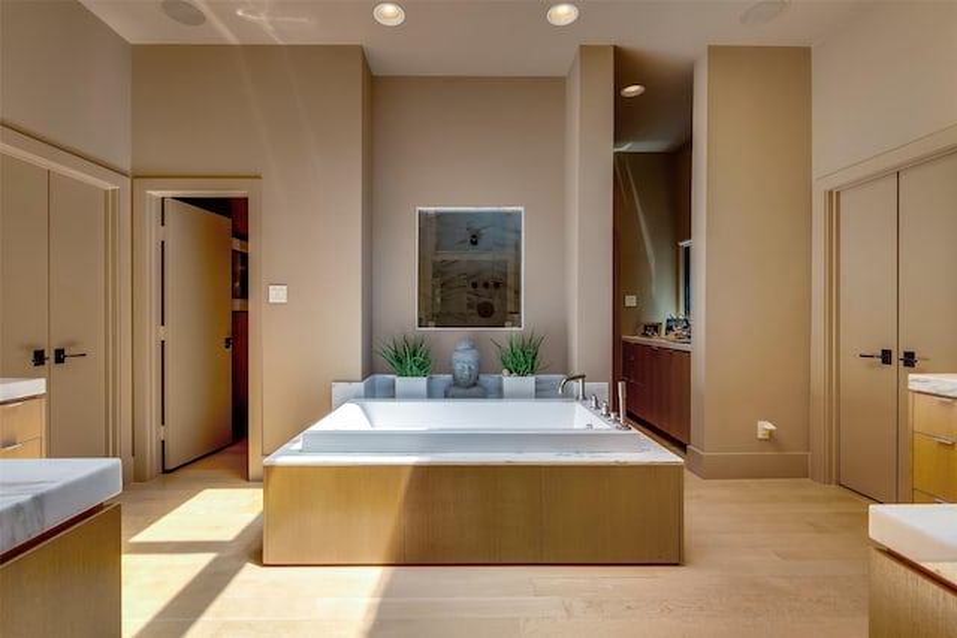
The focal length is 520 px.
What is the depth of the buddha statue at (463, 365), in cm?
335.2
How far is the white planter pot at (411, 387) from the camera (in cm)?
336.7
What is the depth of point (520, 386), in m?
3.381
